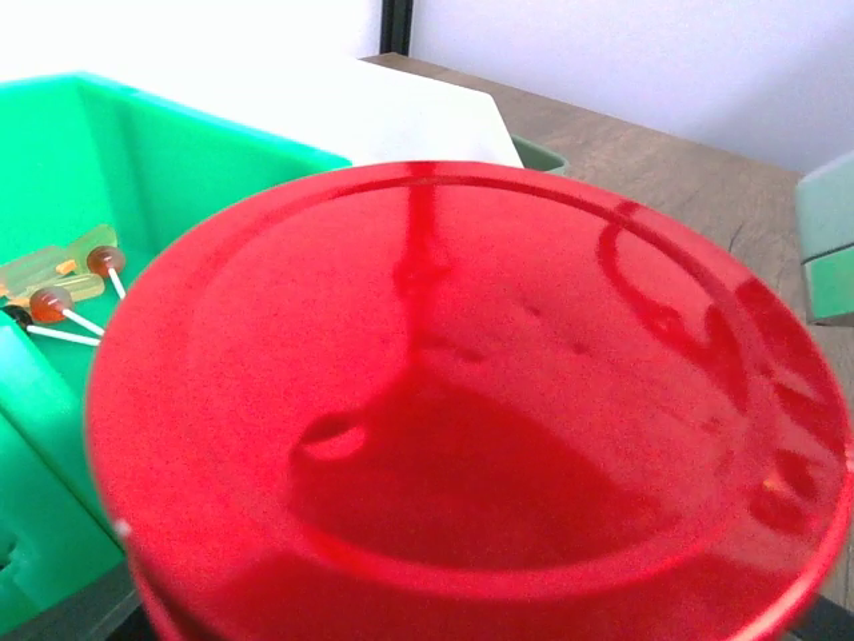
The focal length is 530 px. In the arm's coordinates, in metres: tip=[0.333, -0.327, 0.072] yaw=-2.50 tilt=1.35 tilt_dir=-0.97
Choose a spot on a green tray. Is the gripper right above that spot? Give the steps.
Green tray: at (99, 150)
Where the gripper would land: (405, 637)
Gap right in the image ≈ -0.146 m
Gap up in the image ≈ 0.174 m
Image right, in the arm's axes = (cos(yaw), sin(yaw)) = (cos(-2.50), sin(-2.50)) = (-0.801, -0.598)
Image up, in the arm's axes = (-sin(yaw), cos(yaw)) = (0.598, -0.801)
Move = gap right · image right + gap up · image up = -0.146 · (-0.801, -0.598) + 0.174 · (0.598, -0.801) = (0.221, -0.052) m
New position = tip + move = (0.333, -0.327) + (0.221, -0.052) = (0.554, -0.379) m
Length of the move = √(0.221² + (-0.052)²) = 0.227 m
Lined up (within 0.02 m)? 0.227 ≥ 0.02, so no
